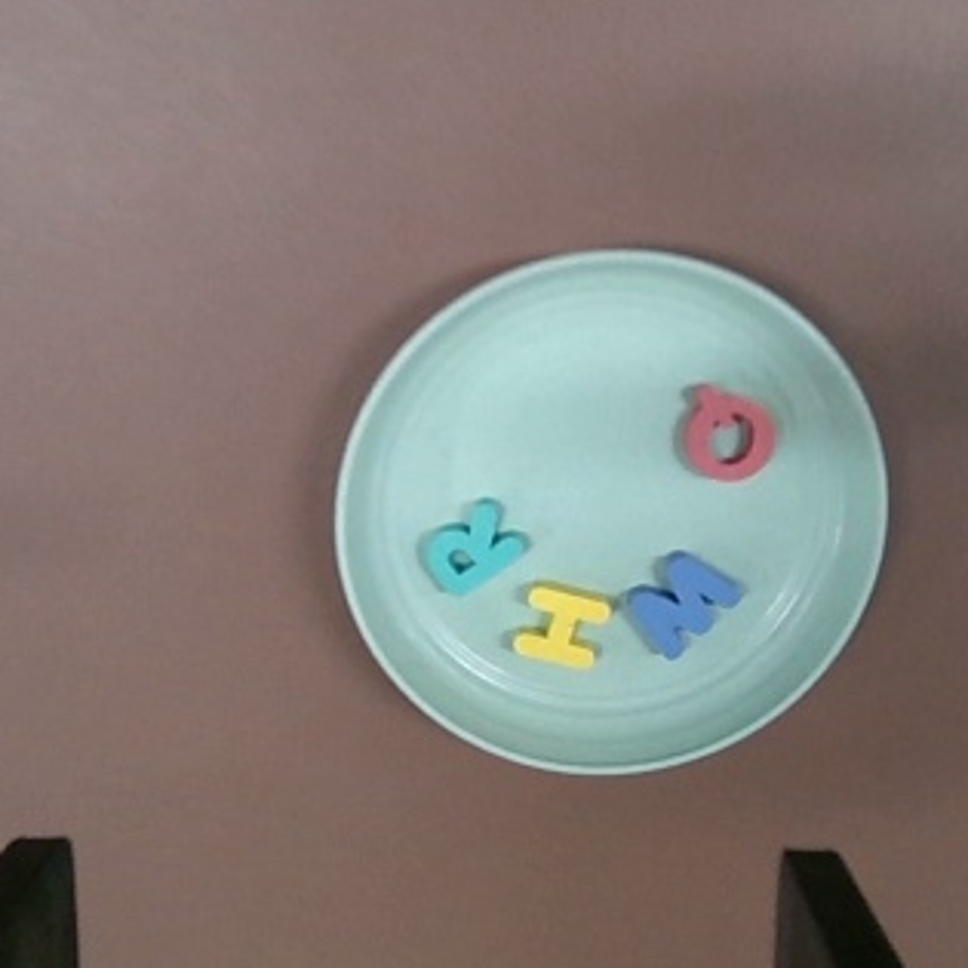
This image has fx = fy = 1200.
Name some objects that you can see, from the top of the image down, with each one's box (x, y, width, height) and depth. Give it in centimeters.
- light green plate: [335, 252, 553, 522], 43.9 cm
- red letter: [682, 384, 95, 98], 43.8 cm
- blue letter: [624, 550, 120, 111], 45.7 cm
- yellow letter: [513, 584, 99, 86], 45.7 cm

